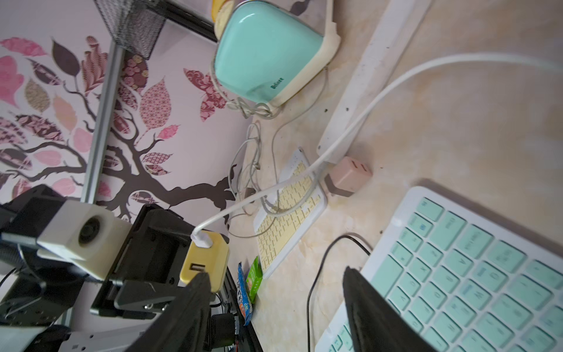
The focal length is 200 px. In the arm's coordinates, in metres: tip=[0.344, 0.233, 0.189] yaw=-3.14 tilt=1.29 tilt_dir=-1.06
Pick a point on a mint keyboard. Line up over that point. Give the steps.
Mint keyboard: at (470, 282)
Spot straight below the gripper: (445, 288)
Error right in the picture ≈ 0.018 m
Error up in the picture ≈ 0.003 m
Picture right, in the arm's axes = (cos(yaw), sin(yaw)) = (cos(-3.14), sin(-3.14)) = (-1.000, -0.002)
Picture up, in the arm's axes = (-sin(yaw), cos(yaw)) = (0.002, -1.000)
Move = error right * picture right + error up * picture up = 0.018 * (-1.000, -0.002) + 0.003 * (0.002, -1.000) = (-0.018, -0.003) m
Goal = tip + move = (0.344, 0.233) + (-0.018, -0.003) = (0.326, 0.230) m
Length of the move = sqrt((-0.018)^2 + (-0.003)^2) = 0.018 m
Lined up before moving (within 0.02 m)? 0.018 < 0.02, so yes
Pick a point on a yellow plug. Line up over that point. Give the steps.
Yellow plug: at (204, 259)
Spot straight below the gripper: (445, 288)
Error right in the picture ≈ -0.092 m
Error up in the picture ≈ 0.017 m
Picture right, in the arm's axes = (cos(yaw), sin(yaw)) = (cos(-3.14), sin(-3.14)) = (-1.000, -0.002)
Picture up, in the arm's axes = (-sin(yaw), cos(yaw)) = (0.002, -1.000)
Move = error right * picture right + error up * picture up = -0.092 * (-1.000, -0.002) + 0.017 * (0.002, -1.000) = (0.092, -0.017) m
Goal = tip + move = (0.344, 0.233) + (0.092, -0.017) = (0.436, 0.216) m
Length of the move = sqrt(0.092^2 + (-0.017)^2) = 0.094 m
Lined up before moving (within 0.02 m)? 0.094 >= 0.02, so no
